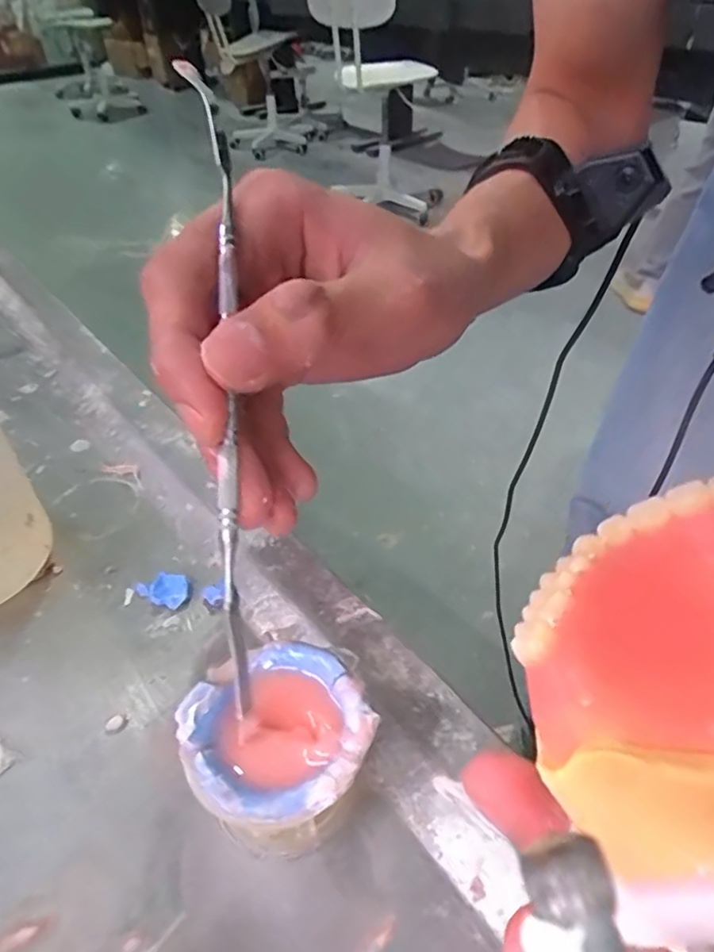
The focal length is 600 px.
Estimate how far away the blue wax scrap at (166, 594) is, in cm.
21.9
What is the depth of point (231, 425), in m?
0.155
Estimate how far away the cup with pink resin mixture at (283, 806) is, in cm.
15.7
